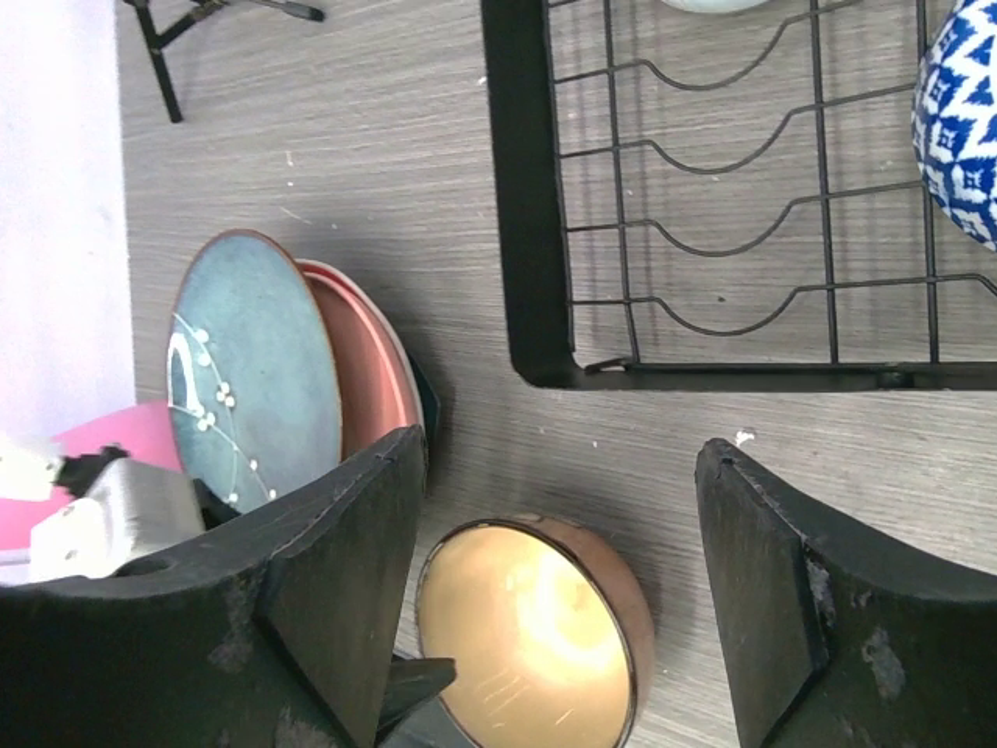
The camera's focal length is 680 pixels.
- Which way — right or left — should the gripper move to back off from the brown bowl at column 531, row 608?
Options: left | right
- right
- In comparison with the large dark teal speckled plate at column 253, row 374, is the brown bowl at column 531, row 608 positioned left or right in the photo?
Options: left | right
- right
- To get to the brown bowl at column 531, row 608, does the large dark teal speckled plate at column 253, row 374 need to travel up or down in the frame?
Options: up | down
- down
